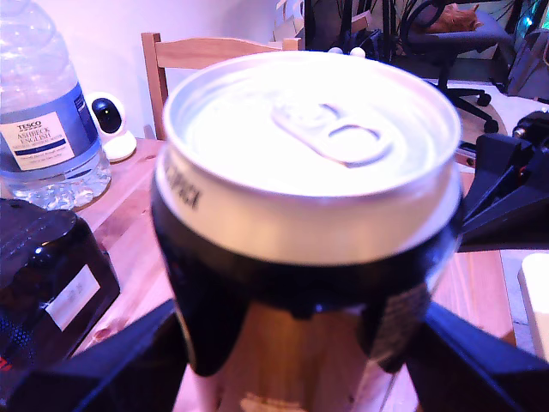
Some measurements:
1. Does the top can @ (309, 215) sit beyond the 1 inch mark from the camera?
Yes
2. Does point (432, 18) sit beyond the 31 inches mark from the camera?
Yes
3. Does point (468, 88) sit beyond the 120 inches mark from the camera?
No
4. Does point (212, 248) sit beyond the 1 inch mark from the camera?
Yes
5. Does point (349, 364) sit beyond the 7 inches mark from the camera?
No
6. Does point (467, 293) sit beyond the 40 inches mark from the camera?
No
